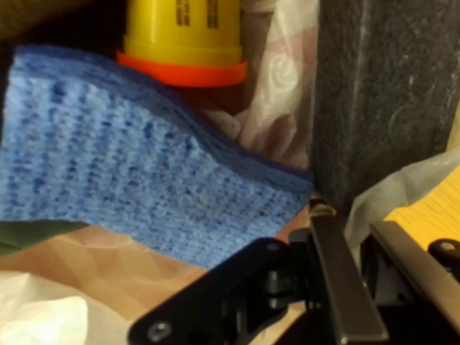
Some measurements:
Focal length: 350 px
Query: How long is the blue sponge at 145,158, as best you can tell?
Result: 4.1 in
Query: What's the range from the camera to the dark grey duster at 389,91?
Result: 4.8 in
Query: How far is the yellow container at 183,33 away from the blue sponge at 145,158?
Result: 1.8 in
